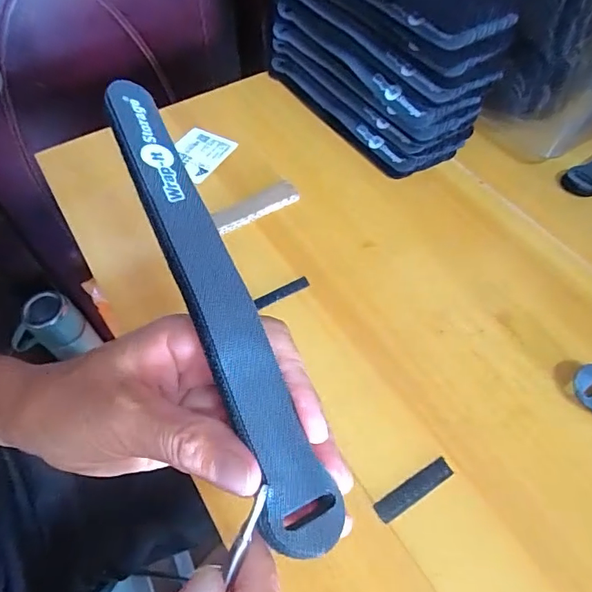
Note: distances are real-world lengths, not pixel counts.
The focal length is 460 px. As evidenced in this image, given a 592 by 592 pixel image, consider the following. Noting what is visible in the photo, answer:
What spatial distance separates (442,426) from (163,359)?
0.166 meters

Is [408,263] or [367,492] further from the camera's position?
[408,263]

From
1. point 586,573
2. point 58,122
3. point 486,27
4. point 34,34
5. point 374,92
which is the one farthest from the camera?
point 58,122

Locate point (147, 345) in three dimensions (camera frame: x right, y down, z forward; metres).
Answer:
(-0.059, 0.020, 0.183)

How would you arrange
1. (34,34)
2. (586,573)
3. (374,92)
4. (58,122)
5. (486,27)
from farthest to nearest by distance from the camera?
(58,122) > (34,34) > (374,92) > (486,27) > (586,573)

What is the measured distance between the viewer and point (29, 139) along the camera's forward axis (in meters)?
0.505

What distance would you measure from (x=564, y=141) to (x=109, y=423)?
0.408m

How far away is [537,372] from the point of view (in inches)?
10.98

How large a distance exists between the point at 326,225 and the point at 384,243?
0.046 m

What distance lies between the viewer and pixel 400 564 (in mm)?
224

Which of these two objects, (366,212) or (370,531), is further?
(366,212)

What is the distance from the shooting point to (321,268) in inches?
12.89

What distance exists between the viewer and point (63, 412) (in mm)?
177

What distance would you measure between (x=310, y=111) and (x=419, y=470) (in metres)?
0.335

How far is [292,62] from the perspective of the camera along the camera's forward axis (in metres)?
0.439

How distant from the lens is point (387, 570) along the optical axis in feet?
0.729

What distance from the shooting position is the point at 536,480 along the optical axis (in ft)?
0.797

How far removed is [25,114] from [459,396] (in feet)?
1.679

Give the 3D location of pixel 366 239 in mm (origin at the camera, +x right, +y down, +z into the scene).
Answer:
(52, -43, 344)

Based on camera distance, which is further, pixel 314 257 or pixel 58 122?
pixel 58 122

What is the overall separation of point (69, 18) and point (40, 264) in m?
0.333

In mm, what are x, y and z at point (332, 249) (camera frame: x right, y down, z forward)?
(26, -34, 336)

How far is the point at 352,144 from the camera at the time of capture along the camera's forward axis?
1.328 ft
